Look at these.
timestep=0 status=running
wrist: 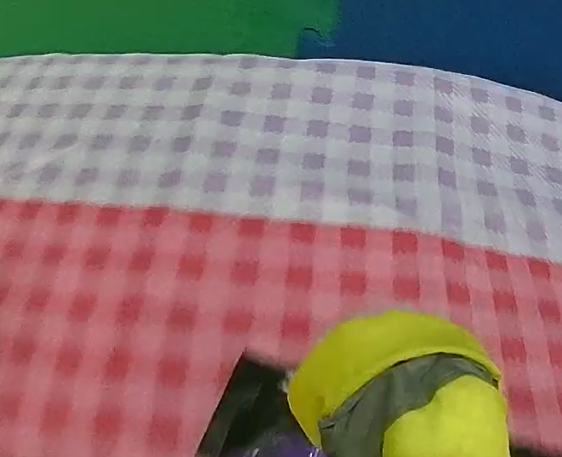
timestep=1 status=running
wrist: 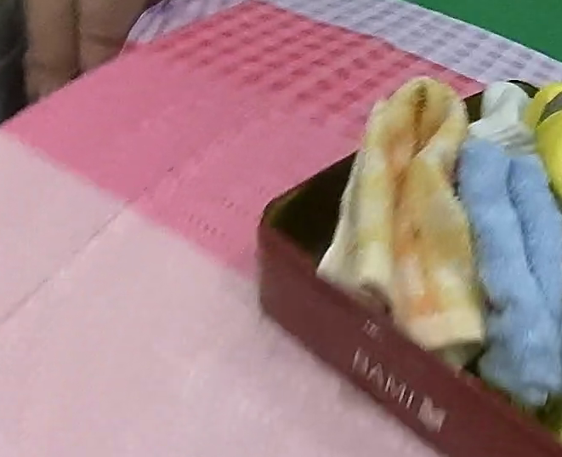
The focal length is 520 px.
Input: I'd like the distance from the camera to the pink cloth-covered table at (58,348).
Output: 22.5 cm.
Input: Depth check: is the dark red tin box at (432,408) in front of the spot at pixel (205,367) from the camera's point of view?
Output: Yes.
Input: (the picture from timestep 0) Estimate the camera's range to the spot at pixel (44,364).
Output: 20.3 cm.
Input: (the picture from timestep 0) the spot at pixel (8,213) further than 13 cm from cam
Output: Yes.
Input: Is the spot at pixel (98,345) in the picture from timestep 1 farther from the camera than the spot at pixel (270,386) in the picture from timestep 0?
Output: Yes.
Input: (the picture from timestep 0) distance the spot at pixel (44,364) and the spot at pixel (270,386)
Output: 10.0 cm.
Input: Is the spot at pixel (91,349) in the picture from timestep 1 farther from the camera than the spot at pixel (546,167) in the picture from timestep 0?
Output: No.
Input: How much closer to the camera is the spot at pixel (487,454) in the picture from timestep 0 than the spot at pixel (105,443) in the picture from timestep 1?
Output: 11.8 cm.
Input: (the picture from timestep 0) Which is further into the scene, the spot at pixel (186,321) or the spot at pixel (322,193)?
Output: The spot at pixel (322,193).
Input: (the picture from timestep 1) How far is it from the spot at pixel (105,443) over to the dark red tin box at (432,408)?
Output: 13.2 cm.
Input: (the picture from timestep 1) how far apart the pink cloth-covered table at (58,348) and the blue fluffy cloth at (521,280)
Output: 20.4 cm.
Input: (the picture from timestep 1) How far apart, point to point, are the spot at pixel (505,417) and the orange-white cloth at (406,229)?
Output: 8.0 cm.
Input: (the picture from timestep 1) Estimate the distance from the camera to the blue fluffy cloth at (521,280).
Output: 18.1 cm.
